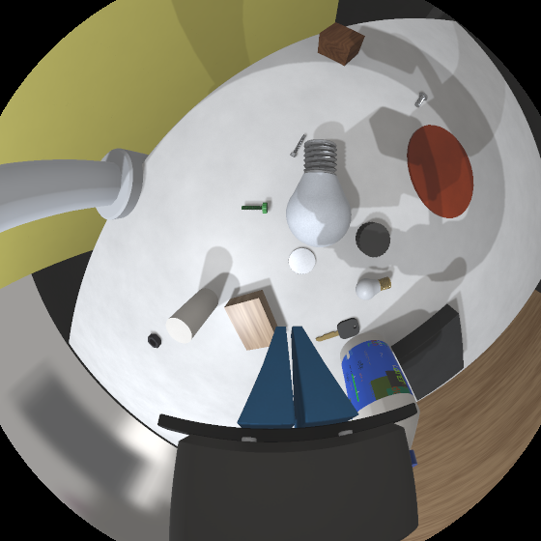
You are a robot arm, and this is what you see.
Work out whether point (159, 380) or point (304, 104) is the more distant one. Reply in plain English.
=> The farther one is point (159, 380).
The bulb at pixel (319, 198) and the cap at pixel (373, 239): which is further from the camera? Reply in plain English.
=> The cap is further away.
Out of the cylinder at pixel (191, 315) and the key at pixel (343, 329), which one is the farther away? Reply in plain English.
=> Farther: the key
